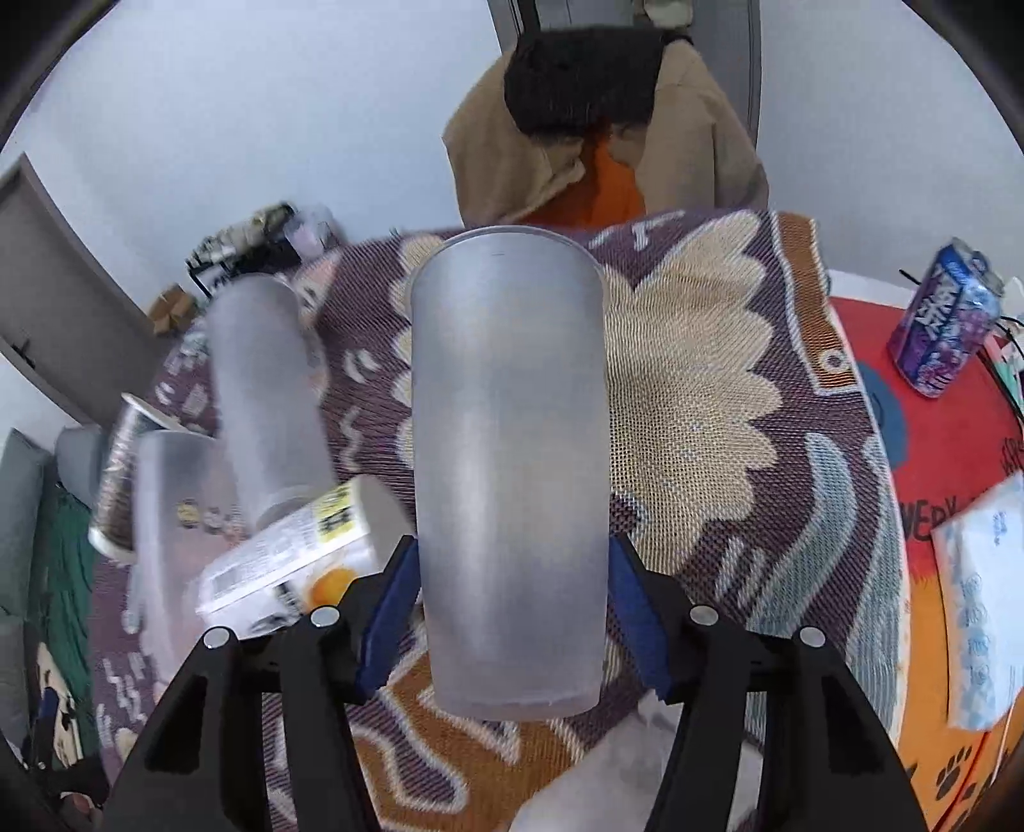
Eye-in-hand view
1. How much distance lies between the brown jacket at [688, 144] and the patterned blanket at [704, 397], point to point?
Approximately 449 mm.
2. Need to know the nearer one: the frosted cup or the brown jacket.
Closer: the frosted cup
